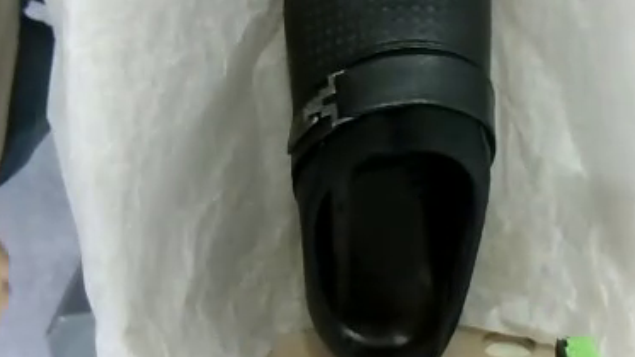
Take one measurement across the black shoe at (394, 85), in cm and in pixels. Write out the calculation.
Actual size ≈ 8.2 cm
Edge pixels: (291, 87), (490, 84)
Size in the image = √((490 − 291)² + (87 − 84)²) = 199 px
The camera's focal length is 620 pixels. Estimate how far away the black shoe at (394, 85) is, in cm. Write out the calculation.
Distance from the camera = focal length × actual size ÷ size in the image = 620 × 8.2 ÷ 199 = 25.5 cm
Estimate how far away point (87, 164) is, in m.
0.19
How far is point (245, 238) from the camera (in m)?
0.29
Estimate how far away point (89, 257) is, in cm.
20.1
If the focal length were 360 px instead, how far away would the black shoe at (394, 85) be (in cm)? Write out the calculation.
Distance from the camera = focal length × actual size ÷ size in the image = 360 × 8.2 ÷ 199 = 14.8 cm
